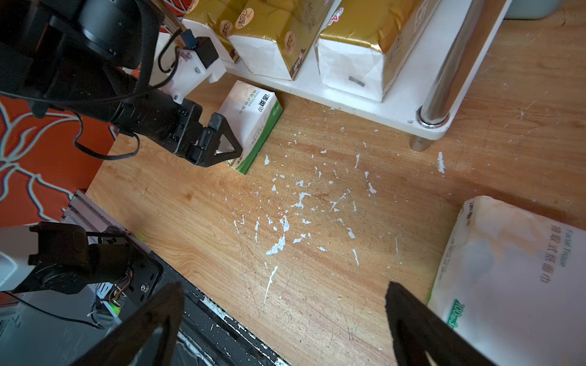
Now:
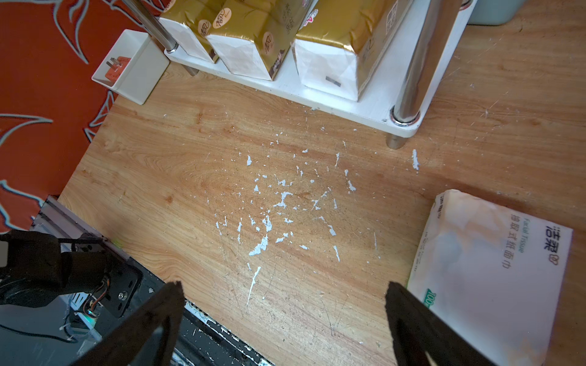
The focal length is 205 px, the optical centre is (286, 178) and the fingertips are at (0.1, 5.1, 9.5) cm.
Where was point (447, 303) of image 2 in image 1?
[476, 315]
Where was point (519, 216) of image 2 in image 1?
[561, 227]
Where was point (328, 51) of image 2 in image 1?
[354, 51]
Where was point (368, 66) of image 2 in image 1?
[395, 65]
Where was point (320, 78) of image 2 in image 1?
[343, 78]
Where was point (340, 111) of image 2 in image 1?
[362, 112]
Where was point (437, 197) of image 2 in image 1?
[466, 203]
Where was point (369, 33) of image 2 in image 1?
[397, 32]
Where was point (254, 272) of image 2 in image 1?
[271, 271]
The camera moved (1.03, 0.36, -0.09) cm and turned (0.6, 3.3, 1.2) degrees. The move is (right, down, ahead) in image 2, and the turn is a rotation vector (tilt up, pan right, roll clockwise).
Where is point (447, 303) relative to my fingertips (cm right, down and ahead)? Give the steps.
In image 1: (476, 315)
Lens distortion: small
With the camera's turn undone = (476, 315) rotated by (-0.6, -3.3, -1.2) degrees = (459, 307)
Disparity in x = 459 − 447 = 12 px
Pixels from centre = 459 − 286 = 173 px
Depth = (focal length × move right − pixels from centre × move ahead) ÷ disparity = (205 × 1.03 − 173 × (-0.09)) ÷ 12 = (211.15 − (-15.57)) ÷ 12 = 226.72 ÷ 12 = 18.9 cm
Right of the camera ≈ 14.8 cm
Down from the camera ≈ 10.8 cm
From the fingertips = (right, down, depth) − fingertips = (14.8, 10.8, 18.9) − (0.1, 5.1, 9.5) = (14.7, 5.7, 9.4) cm
Between the fingers? no
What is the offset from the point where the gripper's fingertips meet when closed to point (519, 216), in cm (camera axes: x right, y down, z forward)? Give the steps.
In image 1: (561, 227)
Lens distortion: small
With the camera's turn undone = (561, 227) rotated by (-0.6, -3.3, -1.2) degrees = (532, 220)
Disparity in x = 532 − 519 = 13 px
Pixels from centre = 532 − 286 = 246 px
Depth = (focal length × move right − pixels from centre × move ahead) ÷ disparity = (205 × 1.03 − 246 × (-0.09)) ÷ 13 = (211.15 − (-22.14)) ÷ 13 = 233.29 ÷ 13 = 17.9 cm
Right of the camera ≈ 20.4 cm
Down from the camera ≈ 3.1 cm
From the fingertips = (right, down, depth) − fingertips = (20.4, 3.1, 17.9) − (0.1, 5.1, 9.5) = (20.3, -2.0, 8.4) cm
Between the fingers? no
